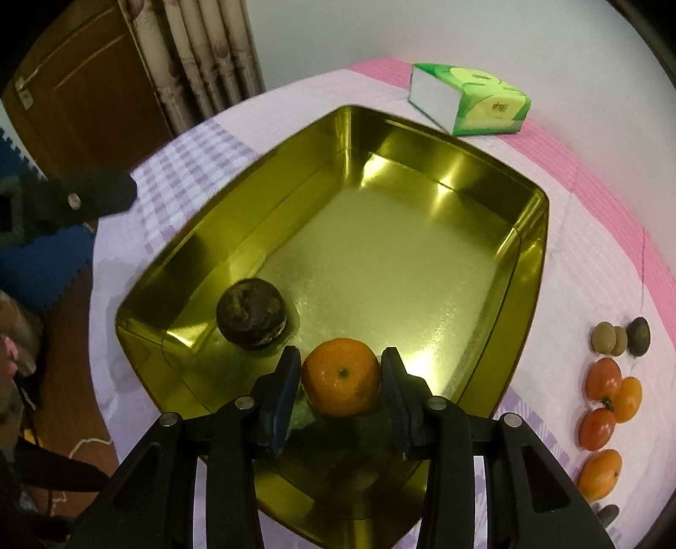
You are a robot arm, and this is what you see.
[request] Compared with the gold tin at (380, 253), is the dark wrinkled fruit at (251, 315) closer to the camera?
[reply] yep
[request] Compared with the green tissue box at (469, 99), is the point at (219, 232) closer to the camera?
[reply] yep
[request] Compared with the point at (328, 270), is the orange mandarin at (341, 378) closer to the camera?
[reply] yep
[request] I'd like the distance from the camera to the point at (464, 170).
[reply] 16.5 centimetres
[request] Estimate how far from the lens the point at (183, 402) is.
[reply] 11.1 centimetres
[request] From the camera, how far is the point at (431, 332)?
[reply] 14.4 centimetres
